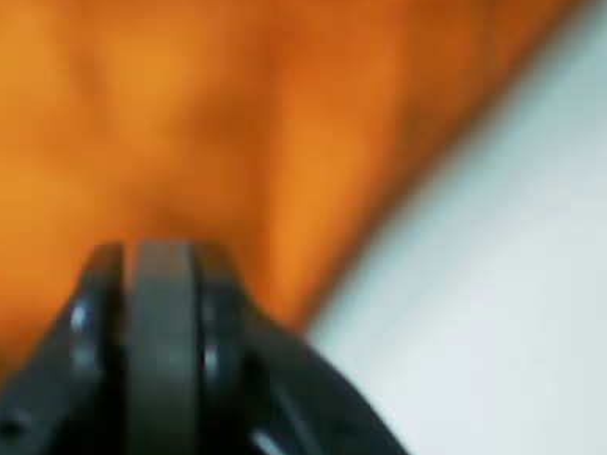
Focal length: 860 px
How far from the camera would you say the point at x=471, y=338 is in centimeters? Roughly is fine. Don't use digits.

nineteen centimetres

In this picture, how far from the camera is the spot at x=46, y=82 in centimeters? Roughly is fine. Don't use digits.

twenty-one centimetres

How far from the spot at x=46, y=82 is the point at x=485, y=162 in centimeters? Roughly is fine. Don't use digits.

eleven centimetres

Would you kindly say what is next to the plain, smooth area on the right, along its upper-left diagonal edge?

A mottled orange surface

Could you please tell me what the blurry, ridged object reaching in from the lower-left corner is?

Part of the gripper

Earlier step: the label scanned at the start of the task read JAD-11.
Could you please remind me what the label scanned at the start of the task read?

JAD-11

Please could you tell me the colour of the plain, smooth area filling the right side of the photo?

White

